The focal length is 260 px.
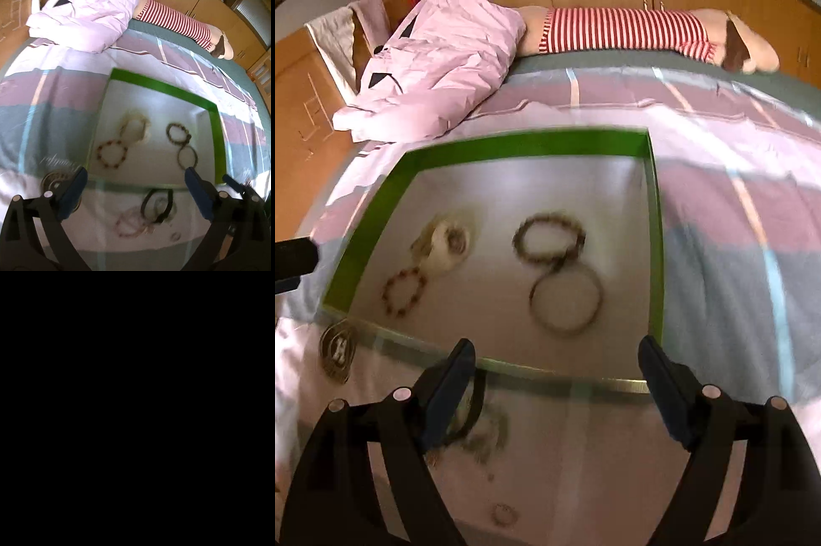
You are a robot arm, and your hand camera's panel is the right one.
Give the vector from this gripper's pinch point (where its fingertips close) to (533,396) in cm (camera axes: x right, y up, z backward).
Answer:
(-1.8, -5.6, -5.0)

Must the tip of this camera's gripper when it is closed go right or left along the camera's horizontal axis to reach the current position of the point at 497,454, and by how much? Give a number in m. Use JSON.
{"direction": "left", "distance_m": 0.046}

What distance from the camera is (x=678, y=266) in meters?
0.202

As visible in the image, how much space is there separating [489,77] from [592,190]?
41.7cm

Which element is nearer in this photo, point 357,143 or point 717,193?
point 717,193

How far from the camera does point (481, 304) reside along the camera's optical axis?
0.222m

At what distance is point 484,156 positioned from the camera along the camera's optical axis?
0.254 m

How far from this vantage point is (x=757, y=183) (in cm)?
22.9

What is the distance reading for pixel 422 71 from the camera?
36.0cm

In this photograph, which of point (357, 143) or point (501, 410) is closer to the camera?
point (501, 410)

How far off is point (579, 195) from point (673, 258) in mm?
115

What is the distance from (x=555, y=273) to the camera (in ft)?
0.726

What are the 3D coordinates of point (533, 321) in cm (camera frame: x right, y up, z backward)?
(-1.2, -3.9, -20.5)

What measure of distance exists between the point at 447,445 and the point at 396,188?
0.888 ft

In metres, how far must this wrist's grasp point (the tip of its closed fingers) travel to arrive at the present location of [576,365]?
0.064

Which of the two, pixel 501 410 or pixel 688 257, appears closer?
pixel 501 410

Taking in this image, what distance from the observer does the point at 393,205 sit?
251mm

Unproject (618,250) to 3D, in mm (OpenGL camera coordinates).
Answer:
(62, 20, -221)

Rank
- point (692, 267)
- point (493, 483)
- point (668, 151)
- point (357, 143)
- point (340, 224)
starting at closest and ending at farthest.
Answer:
point (493, 483), point (692, 267), point (668, 151), point (340, 224), point (357, 143)

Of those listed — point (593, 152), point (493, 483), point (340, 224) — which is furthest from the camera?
point (340, 224)

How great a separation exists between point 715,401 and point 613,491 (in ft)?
0.442

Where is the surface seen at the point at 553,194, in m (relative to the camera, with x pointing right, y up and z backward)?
(0.006, 0.083, -0.266)

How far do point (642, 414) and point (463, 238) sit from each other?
0.761 feet

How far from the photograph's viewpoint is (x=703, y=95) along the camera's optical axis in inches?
13.72

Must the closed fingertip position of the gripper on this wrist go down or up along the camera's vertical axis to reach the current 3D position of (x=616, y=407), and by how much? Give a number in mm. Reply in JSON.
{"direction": "down", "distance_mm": 59}

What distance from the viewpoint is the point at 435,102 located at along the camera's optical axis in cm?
36.3

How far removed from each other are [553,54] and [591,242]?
733 millimetres
